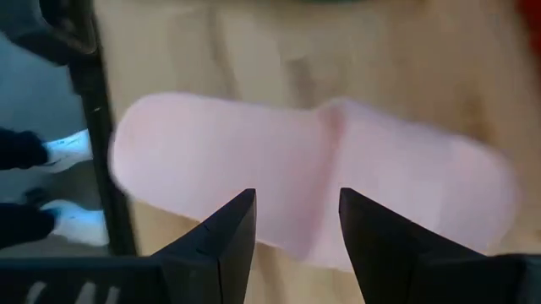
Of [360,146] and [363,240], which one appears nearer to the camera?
[363,240]

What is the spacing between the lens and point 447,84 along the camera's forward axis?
200 millimetres

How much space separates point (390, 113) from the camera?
0.198m

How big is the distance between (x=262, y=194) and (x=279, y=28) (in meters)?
0.124

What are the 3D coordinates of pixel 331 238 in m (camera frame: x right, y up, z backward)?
(0.038, -0.057, -0.182)

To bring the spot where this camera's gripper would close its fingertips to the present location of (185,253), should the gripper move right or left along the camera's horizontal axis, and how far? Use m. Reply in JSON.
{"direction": "left", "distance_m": 0.029}

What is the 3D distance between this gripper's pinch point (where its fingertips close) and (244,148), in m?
0.090

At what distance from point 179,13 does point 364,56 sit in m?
0.143

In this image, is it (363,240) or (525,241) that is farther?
(525,241)

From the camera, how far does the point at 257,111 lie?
19.7 centimetres

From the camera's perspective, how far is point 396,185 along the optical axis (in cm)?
17.7

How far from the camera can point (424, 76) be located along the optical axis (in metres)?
0.200

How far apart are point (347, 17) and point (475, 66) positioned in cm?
10.1

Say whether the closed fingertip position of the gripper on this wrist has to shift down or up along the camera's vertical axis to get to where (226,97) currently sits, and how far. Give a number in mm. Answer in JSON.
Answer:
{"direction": "up", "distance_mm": 59}

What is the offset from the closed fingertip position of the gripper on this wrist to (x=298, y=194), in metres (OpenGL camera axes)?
(0.006, -0.010, -0.076)

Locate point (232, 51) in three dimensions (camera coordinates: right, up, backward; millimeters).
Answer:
(-32, 76, -204)

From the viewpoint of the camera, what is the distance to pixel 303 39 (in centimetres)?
20.4

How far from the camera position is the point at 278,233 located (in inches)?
7.29

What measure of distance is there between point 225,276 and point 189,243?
0.011 meters

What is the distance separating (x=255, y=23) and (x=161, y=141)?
112 mm

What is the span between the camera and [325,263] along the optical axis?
0.596ft

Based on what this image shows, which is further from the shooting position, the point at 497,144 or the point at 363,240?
the point at 497,144

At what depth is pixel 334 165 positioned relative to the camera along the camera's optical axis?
0.606 feet

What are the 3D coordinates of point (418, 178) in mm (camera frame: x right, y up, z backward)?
(94, -17, -178)

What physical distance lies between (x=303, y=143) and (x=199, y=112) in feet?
0.252
